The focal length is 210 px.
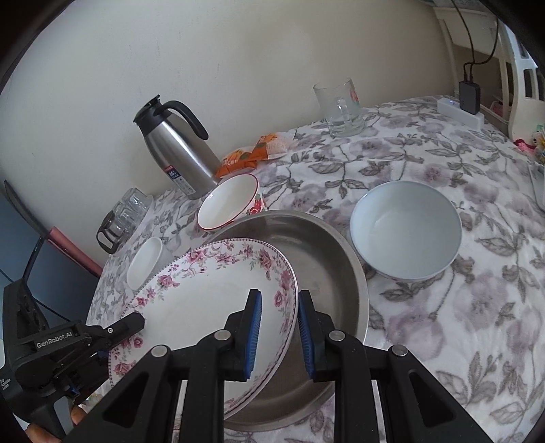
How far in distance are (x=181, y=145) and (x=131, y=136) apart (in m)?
0.323

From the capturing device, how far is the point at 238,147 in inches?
22.71

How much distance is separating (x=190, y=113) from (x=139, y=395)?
0.458m

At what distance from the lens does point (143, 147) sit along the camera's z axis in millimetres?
556

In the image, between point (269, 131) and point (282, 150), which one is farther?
point (269, 131)

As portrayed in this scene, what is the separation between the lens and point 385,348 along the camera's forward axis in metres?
0.160

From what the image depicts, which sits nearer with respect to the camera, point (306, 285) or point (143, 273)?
point (306, 285)

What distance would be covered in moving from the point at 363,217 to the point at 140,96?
67.5cm

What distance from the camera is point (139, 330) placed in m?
0.154

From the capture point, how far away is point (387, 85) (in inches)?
15.24

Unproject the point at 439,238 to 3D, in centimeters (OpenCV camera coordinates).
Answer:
(16.4, -0.2, 16.4)

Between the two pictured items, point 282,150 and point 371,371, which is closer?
point 371,371

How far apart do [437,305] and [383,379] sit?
0.152m

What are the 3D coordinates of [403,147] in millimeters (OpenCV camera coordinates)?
(221, -162, 288)

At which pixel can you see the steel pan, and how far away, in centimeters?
(327, 245), 19.9 centimeters

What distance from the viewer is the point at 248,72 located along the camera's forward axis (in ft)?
1.319

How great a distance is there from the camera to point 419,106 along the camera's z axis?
1.109ft

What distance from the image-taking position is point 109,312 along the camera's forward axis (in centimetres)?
42.2
